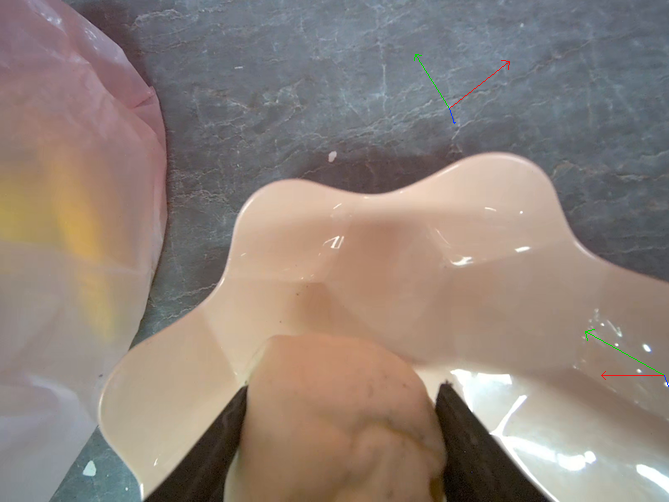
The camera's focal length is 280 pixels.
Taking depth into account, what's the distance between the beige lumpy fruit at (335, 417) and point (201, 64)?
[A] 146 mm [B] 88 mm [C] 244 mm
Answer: [C]
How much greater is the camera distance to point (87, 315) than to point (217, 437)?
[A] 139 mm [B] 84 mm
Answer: [B]
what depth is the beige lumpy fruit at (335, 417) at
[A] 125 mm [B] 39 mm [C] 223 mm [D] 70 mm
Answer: [D]
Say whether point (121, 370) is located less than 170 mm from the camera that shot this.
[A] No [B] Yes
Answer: [B]
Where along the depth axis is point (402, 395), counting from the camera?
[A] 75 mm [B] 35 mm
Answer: [A]
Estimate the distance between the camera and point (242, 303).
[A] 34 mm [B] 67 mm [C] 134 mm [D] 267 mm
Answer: [C]
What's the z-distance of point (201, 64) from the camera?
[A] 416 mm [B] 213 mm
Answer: [B]
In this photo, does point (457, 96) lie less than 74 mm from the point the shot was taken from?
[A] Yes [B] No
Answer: [B]
